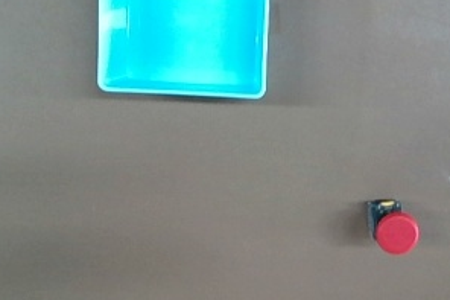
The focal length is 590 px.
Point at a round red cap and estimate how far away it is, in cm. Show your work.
Pixel: (397, 230)
Edge pixels: (376, 232), (418, 232)
Span in pixels = 418 - 376 = 42 px
Real span ≈ 3.9 cm
Distance from the camera = focal length · real span / span in pixels = 590 · 3.9 / 42 = 54.8 cm
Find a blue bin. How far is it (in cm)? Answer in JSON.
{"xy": [181, 28], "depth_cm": 57.0}
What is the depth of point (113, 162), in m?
0.584
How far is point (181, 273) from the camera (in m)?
0.602
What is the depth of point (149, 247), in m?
0.597
